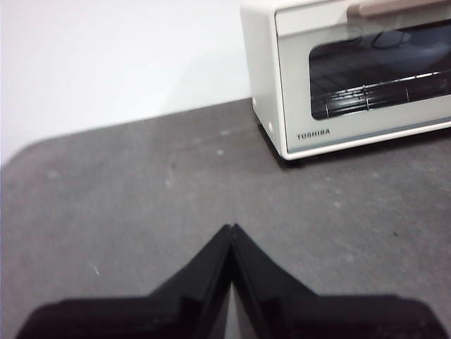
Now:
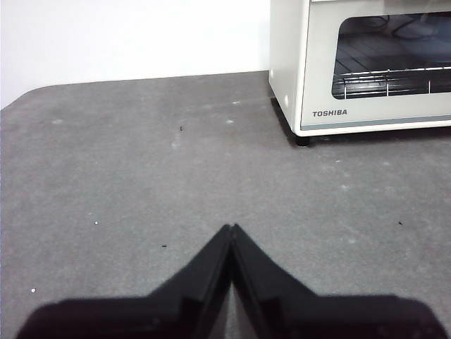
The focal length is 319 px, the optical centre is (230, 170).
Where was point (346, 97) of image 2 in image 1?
[328, 115]
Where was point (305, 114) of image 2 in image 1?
[290, 138]
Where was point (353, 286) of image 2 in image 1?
hidden
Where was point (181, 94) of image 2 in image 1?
[171, 131]
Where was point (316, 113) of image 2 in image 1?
[300, 136]
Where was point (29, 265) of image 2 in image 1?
hidden
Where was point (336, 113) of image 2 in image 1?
[319, 133]
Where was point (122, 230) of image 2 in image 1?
[123, 277]
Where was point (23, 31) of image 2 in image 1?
[13, 91]
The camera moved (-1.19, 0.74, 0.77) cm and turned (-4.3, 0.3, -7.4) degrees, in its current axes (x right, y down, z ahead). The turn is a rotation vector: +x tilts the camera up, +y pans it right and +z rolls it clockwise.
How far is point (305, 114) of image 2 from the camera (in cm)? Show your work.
In image 1: (290, 138)
Lens distortion: small
Corrected for the turn = (290, 138) rotated by (4.3, -0.3, 7.4) degrees = (294, 122)
Parallax in x = 294 − 305 = -11 px
Pixels from centre = 294 − 230 = 64 px
Depth = (focal length × move right − pixels from centre × move ahead) / parallax = (319 × (-1.19) − 64 × 0.77) / (-11) = (-379.61 − 49.28) / (-11) = -428.89 / (-11) = 39.0 cm
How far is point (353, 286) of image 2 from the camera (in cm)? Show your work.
In image 1: hidden, so can't triangulate
Estimated depth ≈ 24.1 cm
